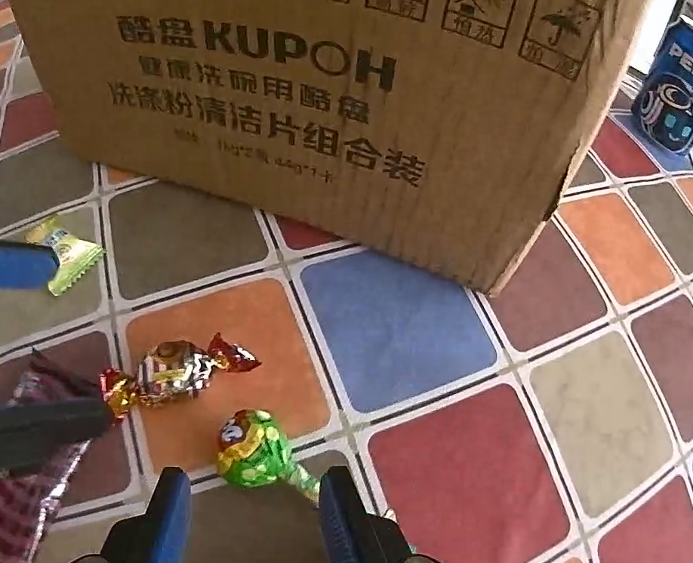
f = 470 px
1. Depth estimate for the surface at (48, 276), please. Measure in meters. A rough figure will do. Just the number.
0.13
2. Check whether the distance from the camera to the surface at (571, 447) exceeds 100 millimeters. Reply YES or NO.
YES
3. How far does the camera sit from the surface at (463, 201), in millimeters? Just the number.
157
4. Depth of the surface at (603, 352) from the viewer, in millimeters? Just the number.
192
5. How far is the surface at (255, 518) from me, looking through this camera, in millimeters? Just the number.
137
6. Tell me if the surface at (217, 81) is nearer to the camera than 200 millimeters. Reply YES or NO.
YES
